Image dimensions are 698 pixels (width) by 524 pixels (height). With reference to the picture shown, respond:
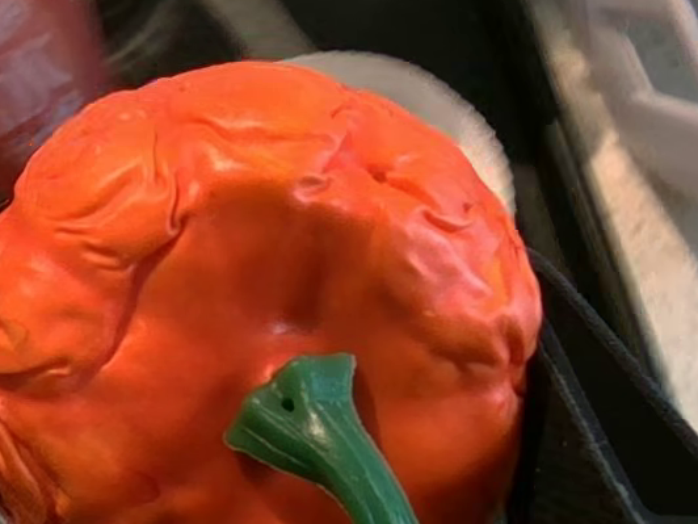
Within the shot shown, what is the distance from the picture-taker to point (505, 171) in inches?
10.92

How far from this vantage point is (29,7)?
0.645 ft

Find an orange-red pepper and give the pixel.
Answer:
(131, 361)

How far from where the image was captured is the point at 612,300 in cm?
25.7

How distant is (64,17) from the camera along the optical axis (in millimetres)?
216

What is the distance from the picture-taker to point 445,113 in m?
0.28

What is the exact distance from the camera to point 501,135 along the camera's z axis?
0.942 feet
